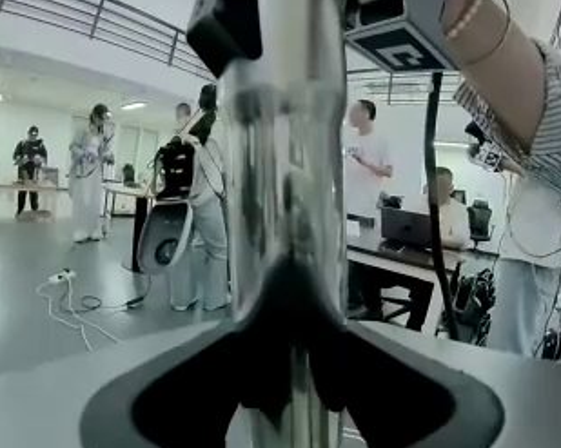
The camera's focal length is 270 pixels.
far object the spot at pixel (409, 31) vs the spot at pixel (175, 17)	spot at pixel (175, 17)
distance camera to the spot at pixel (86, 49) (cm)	328
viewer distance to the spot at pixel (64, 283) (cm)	187
